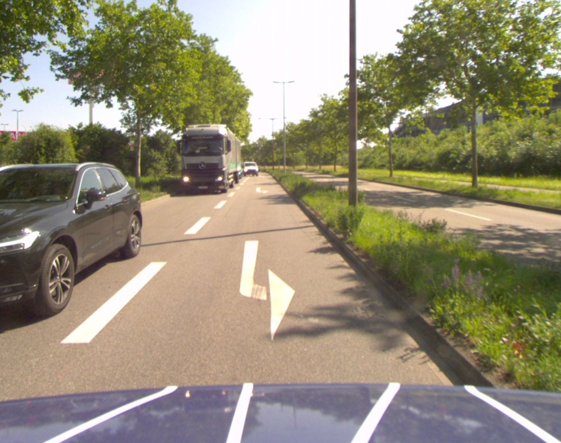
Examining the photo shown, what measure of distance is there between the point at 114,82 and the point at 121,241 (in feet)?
49.0

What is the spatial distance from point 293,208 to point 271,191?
906 cm

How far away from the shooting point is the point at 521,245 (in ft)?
31.2

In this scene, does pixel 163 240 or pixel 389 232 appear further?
pixel 163 240

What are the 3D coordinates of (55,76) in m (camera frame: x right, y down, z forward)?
(-11.46, -7.28, 20.29)

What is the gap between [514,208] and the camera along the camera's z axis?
16680 millimetres

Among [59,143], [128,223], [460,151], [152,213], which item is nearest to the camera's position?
[128,223]

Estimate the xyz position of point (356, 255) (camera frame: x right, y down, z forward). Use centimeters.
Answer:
(115, 51, 703)

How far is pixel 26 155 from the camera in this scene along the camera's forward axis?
2493cm

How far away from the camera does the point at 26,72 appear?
10.7 meters

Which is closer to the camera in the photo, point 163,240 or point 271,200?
point 163,240

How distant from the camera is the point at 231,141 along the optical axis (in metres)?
26.3

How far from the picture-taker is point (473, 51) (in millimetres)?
21524

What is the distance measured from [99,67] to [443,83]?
19.6 metres

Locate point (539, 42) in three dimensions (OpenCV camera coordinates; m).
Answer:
(12.51, -8.78, 21.22)

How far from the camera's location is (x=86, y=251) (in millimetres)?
5357

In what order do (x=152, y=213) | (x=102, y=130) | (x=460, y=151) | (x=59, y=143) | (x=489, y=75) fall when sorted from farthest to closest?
(x=460, y=151) > (x=102, y=130) > (x=59, y=143) > (x=489, y=75) > (x=152, y=213)

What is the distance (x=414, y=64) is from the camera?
21.6m

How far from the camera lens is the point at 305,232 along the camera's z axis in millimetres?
10424

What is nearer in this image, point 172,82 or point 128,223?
point 128,223

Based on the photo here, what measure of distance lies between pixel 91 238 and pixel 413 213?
11733 mm

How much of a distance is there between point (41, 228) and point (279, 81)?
42447 millimetres

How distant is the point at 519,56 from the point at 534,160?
631 inches
